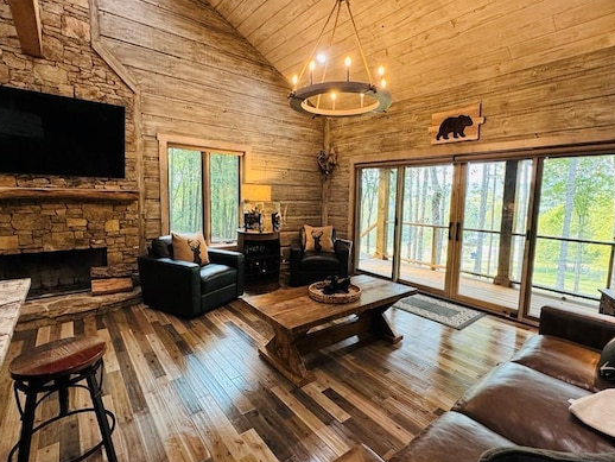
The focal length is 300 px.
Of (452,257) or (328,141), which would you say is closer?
(452,257)

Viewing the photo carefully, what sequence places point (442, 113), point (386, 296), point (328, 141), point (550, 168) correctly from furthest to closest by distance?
point (328, 141) → point (442, 113) → point (550, 168) → point (386, 296)

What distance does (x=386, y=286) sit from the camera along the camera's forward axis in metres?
2.98

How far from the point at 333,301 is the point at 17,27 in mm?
3765

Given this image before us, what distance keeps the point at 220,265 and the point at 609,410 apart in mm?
3599

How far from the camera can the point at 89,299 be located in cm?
355

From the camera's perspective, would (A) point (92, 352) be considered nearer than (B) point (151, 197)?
Yes

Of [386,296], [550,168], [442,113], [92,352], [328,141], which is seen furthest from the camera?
[328,141]

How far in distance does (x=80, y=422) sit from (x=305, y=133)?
4.85 meters

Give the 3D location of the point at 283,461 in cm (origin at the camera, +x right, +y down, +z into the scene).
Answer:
(-13, 123, 164)

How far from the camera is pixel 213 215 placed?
4737 millimetres

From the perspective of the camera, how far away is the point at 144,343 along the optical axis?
2864 mm

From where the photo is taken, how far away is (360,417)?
1959 millimetres

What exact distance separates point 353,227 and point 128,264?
345cm

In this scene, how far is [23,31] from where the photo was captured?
289cm

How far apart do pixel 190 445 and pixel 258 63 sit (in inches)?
196

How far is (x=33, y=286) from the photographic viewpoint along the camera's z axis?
3.56 meters

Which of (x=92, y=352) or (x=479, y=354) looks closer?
(x=92, y=352)

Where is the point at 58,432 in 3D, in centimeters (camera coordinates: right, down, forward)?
(-146, 118, 183)

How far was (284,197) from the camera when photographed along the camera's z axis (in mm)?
5365

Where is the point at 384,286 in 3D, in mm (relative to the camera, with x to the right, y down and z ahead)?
(763, 549, 2972)

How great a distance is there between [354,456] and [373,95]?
2086mm

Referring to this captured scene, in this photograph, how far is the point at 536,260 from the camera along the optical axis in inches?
135
